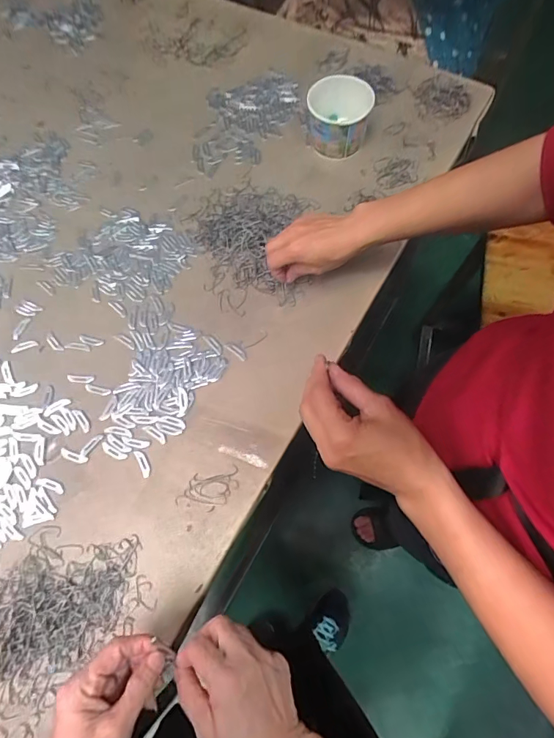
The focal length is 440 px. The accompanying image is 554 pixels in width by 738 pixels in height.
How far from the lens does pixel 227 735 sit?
306mm

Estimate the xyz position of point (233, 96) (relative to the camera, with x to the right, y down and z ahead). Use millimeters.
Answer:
(-72, -450, 720)

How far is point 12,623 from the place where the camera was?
1.512 feet

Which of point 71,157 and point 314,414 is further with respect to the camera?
point 71,157

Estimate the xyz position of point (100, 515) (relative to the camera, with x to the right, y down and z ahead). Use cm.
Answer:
(-20.6, 17.2, 51.0)

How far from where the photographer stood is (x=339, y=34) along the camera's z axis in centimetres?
80.4

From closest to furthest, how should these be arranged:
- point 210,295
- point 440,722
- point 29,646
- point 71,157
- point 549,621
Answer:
point 549,621, point 29,646, point 210,295, point 71,157, point 440,722

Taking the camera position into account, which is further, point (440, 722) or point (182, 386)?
point (440, 722)

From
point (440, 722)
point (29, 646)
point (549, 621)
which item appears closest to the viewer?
point (549, 621)

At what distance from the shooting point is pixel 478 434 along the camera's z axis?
37.4 centimetres

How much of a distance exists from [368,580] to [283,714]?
0.897 meters

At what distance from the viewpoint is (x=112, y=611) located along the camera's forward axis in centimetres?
47.1

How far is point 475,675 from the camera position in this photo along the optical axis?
3.507ft

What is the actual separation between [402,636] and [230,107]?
122.3 cm

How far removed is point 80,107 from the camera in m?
0.710

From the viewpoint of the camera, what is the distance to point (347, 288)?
59.5 centimetres

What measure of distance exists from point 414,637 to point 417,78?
1.213m

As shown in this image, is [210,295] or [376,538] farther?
[376,538]

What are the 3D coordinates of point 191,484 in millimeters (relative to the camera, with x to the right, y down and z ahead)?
(-101, 136, 515)

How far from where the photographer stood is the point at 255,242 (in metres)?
0.613

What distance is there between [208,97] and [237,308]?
0.397 meters

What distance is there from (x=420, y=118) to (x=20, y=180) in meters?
0.633

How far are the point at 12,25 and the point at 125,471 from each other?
0.886 m
